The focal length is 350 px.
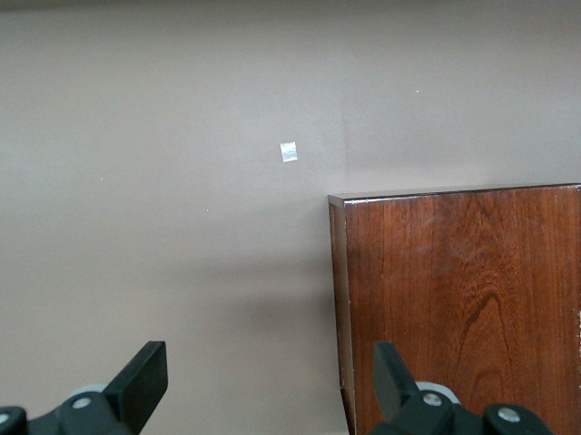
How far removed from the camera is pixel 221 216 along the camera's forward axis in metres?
0.587

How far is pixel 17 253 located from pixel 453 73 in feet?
2.579

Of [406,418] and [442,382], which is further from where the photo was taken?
[442,382]

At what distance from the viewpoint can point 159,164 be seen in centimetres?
58.0

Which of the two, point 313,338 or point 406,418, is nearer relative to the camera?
point 406,418

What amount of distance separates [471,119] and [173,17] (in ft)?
1.669

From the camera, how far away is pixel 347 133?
57.5cm

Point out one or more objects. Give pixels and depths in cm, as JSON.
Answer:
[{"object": "brown table", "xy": [454, 290], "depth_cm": 38.3}]

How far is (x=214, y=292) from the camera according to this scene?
0.598m

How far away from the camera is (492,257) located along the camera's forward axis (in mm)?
379

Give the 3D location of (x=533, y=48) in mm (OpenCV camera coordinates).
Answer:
(386, -279, 561)

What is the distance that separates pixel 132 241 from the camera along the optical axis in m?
0.591

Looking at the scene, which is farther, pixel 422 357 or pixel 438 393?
pixel 422 357

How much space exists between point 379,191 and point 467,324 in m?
0.260

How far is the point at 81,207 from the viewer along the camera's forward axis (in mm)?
586

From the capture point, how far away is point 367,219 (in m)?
0.376

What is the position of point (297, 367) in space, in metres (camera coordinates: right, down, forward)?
(0.007, 0.253, 0.608)

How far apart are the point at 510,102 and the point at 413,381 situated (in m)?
0.604
